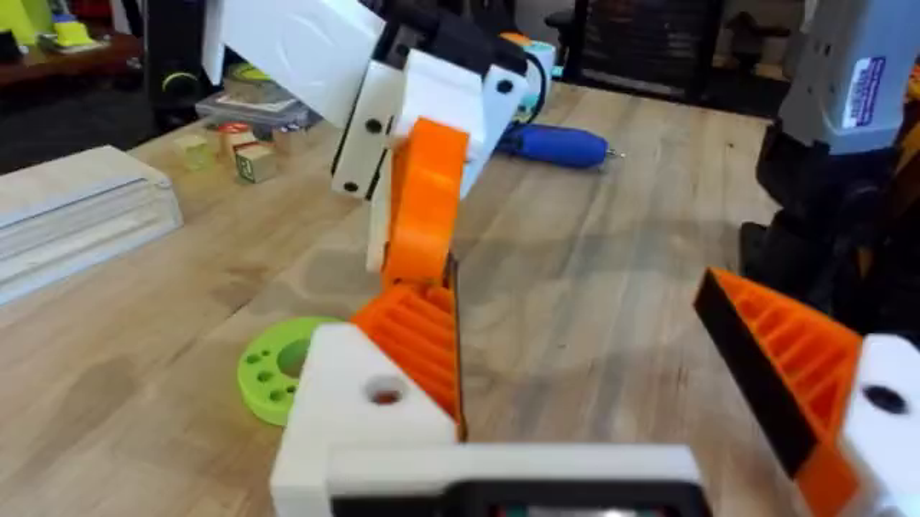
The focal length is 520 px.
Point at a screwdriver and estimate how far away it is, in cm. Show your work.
Position in the image: (561, 145)
Endpoints: (558, 164), (564, 128)
Size in pixels = √((564 − 558)² + (164 − 128)²) = 36 px
True size ≈ 4.3 cm
Distance = focal length × true size ÷ size in pixels = 520 × 4.3 ÷ 36 = 62.1 cm
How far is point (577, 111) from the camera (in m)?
0.840
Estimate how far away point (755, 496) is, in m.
0.315
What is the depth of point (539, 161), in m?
0.676
